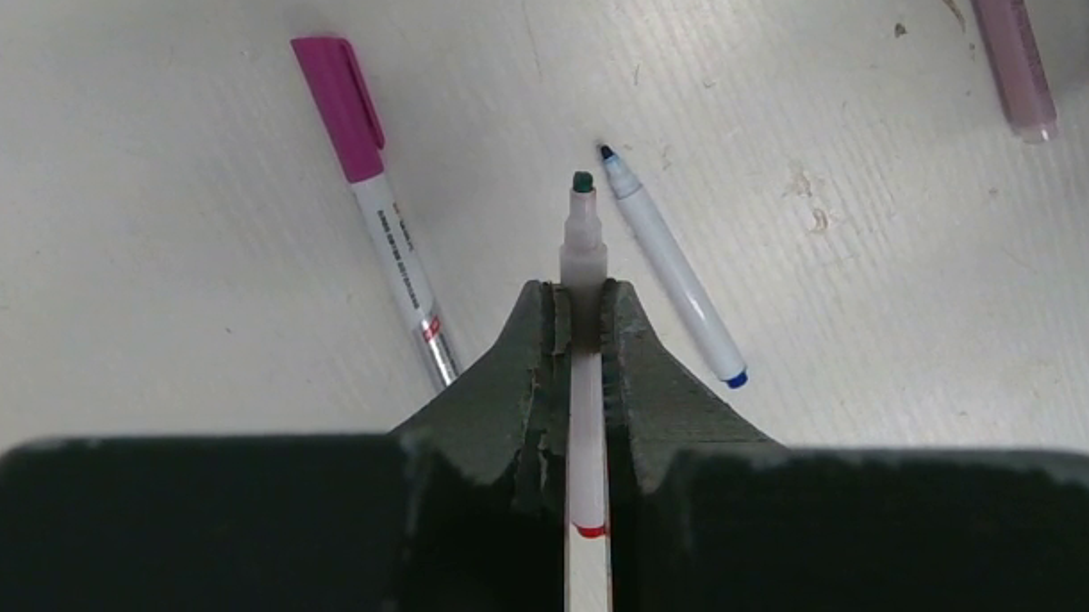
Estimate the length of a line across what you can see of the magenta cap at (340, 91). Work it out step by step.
Real size ≈ 4.0 cm
Edge pixels: (318, 37), (375, 174)
Size in pixels = √((375 − 318)² + (174 − 37)²) = 148 px
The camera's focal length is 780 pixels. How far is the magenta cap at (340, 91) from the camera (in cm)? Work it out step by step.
Depth = focal length × real size / size in pixels = 780 × 4.0 / 148 = 21.1 cm
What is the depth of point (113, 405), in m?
0.236
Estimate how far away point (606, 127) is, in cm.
22.7
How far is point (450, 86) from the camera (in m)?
0.221
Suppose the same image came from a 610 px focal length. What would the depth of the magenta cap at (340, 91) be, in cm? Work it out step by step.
Depth = focal length × real size / size in pixels = 610 × 4.0 / 148 = 16.5 cm
